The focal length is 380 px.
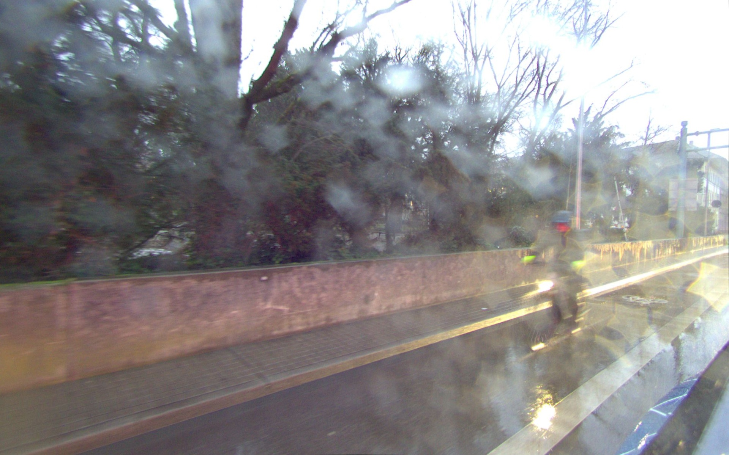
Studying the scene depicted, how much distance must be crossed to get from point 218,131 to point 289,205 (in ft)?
9.48

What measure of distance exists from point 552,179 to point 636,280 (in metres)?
11.3

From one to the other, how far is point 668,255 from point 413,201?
15.4 m

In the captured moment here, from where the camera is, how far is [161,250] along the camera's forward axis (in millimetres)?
6707

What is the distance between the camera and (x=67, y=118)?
5228mm

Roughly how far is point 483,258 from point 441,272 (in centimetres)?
133

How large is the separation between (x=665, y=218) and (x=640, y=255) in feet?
53.9

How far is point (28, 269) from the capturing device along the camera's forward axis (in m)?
4.17

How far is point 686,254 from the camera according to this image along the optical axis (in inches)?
701

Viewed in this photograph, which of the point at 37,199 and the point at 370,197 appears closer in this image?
the point at 37,199

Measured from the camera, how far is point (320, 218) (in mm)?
6313

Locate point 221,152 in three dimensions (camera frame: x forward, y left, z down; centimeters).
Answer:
(783, 286, -142)

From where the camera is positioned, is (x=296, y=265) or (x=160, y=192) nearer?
(x=160, y=192)

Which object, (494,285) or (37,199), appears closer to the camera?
(37,199)

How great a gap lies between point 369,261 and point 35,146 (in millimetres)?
5157

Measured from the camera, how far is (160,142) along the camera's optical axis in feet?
20.5

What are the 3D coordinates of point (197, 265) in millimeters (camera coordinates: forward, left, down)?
(5621, 2416, 604)

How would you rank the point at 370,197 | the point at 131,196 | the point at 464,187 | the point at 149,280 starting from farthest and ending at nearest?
the point at 464,187 > the point at 370,197 > the point at 131,196 > the point at 149,280

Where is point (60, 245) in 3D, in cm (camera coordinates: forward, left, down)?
(481, 382, 28)

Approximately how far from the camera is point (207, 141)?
7944 millimetres

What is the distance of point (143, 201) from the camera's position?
21.7ft

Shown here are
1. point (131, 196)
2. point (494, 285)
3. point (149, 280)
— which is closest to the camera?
point (149, 280)

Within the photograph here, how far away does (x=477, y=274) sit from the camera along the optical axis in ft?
23.7
